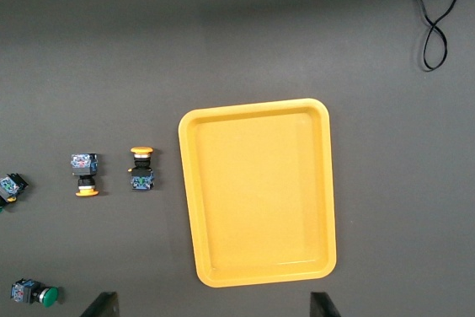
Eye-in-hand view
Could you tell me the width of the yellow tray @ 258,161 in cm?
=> Roughly 26.4 centimeters.
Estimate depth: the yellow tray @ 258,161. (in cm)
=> Roughly 60.9 centimeters.
